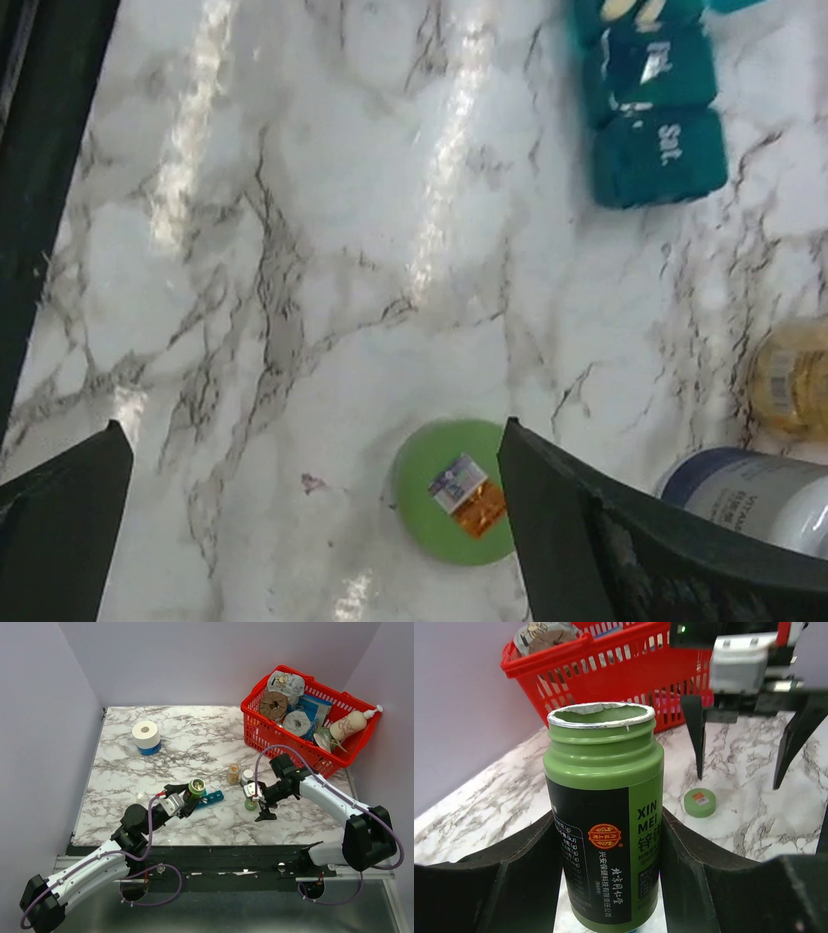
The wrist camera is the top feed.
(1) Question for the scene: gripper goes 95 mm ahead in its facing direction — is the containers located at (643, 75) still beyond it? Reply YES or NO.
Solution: YES
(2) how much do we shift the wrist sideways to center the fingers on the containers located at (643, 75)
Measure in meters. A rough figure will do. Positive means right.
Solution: 0.11
